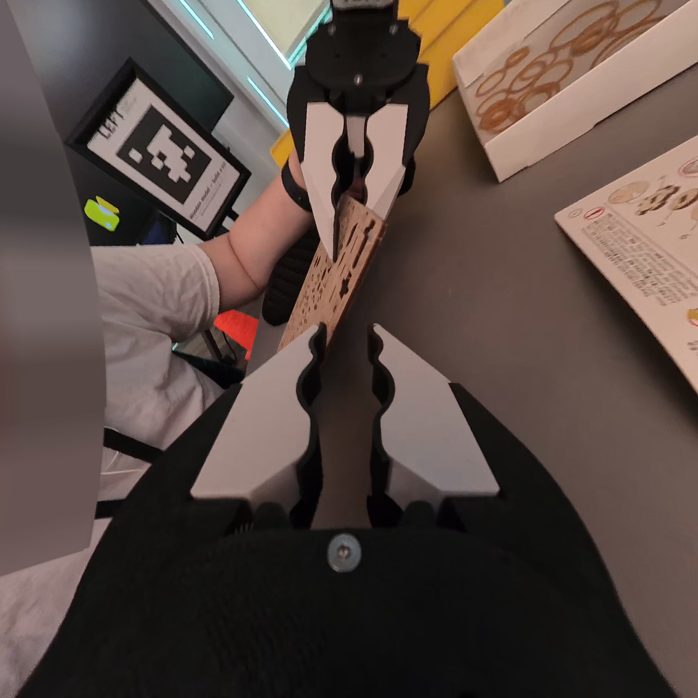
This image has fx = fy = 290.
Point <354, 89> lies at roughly 189 millimetres from the camera.
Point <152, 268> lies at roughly 349 millimetres from the camera.
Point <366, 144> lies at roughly 193 millimetres from the camera.
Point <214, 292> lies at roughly 403 millimetres from the camera.
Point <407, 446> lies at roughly 73 millimetres from the camera.
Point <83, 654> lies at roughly 43 millimetres from the camera.
